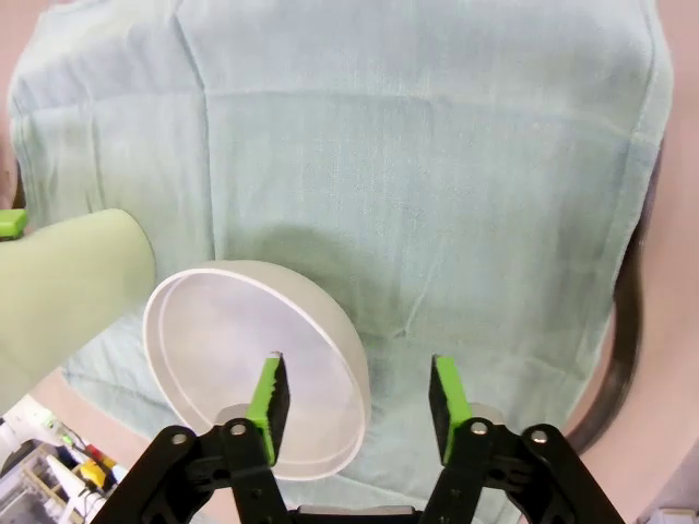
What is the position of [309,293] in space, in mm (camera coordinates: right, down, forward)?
(-15, 9, 138)

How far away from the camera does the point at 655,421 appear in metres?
0.165

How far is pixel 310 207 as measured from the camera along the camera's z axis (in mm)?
177

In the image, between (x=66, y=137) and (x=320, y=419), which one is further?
(x=66, y=137)

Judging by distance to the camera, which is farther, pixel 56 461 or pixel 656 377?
pixel 56 461

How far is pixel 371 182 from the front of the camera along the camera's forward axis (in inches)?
6.42

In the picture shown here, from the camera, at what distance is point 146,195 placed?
0.679 feet

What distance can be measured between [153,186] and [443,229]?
0.523ft

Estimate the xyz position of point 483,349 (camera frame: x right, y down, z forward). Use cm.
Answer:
(6.1, 3.8, 17.5)

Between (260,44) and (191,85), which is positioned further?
(191,85)

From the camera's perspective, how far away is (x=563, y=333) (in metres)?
0.157

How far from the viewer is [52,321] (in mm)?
150

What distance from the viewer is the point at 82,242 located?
175 mm

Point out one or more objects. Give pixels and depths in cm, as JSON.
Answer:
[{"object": "whitish round bowl", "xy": [236, 344], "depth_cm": 19.3}]

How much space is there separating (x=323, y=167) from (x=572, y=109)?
10.4 centimetres

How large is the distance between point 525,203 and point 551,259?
26 mm

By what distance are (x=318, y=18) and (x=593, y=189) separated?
123mm

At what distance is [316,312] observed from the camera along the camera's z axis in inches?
5.02
